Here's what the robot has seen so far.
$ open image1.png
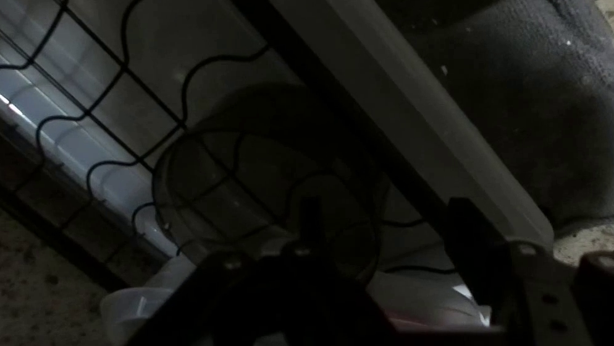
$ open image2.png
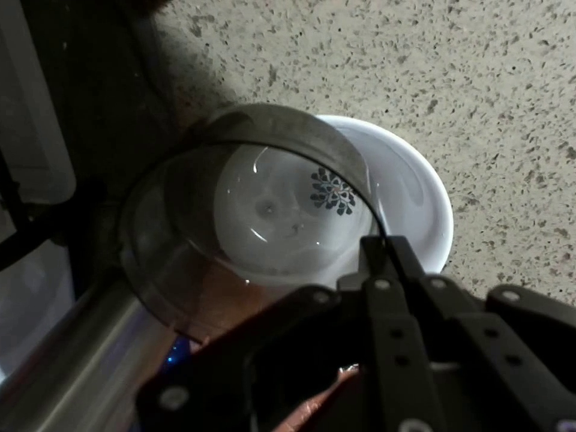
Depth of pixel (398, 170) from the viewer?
0.278 m.
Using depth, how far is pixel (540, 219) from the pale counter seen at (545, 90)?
0.093 m.
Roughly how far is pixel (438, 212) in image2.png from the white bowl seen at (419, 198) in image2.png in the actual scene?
0.021 m.
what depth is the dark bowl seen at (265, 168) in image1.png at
0.234 m.
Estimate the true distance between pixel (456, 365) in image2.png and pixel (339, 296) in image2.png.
0.038 m.
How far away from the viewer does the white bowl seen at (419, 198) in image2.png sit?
0.274 m.
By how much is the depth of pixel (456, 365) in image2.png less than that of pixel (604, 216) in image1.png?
0.154 m.
